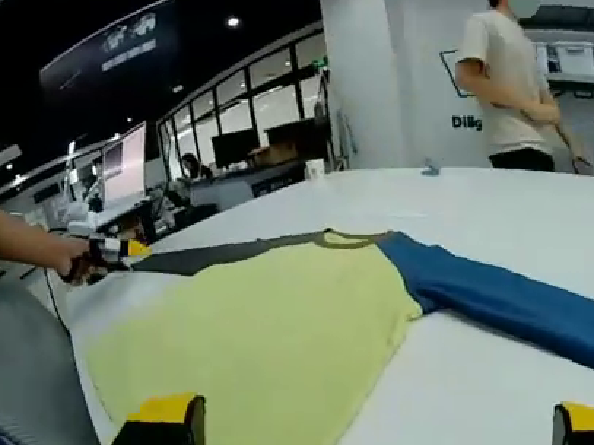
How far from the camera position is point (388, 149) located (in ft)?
8.88

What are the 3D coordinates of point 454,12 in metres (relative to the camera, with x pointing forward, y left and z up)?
(2.062, -1.245, 1.995)

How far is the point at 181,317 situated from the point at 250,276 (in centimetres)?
11.8

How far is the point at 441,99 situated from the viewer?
2.45 m

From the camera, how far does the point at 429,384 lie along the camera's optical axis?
18.2 cm

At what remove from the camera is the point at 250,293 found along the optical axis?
1.269ft

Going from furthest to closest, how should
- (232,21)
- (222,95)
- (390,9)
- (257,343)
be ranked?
(222,95)
(232,21)
(390,9)
(257,343)

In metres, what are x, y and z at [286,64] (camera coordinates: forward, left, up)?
(4.094, 0.260, 2.292)

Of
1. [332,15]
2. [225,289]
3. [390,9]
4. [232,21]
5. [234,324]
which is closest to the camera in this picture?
[234,324]

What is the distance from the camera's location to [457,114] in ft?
7.84

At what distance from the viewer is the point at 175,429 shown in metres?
0.07

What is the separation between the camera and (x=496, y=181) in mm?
724

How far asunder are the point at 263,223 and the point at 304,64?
12.616 feet

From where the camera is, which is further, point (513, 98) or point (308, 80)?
point (308, 80)

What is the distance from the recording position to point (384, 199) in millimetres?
731

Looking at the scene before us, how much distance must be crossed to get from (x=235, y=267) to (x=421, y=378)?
347 mm

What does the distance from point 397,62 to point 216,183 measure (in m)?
1.95

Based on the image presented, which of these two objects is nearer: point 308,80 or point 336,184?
point 336,184

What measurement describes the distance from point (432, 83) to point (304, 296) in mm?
2780

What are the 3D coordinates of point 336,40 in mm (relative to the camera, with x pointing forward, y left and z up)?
(2700, -281, 1843)

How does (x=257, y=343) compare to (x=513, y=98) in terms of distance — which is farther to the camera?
(x=513, y=98)

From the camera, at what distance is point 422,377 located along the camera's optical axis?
0.623 feet

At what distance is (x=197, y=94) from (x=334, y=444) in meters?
6.48
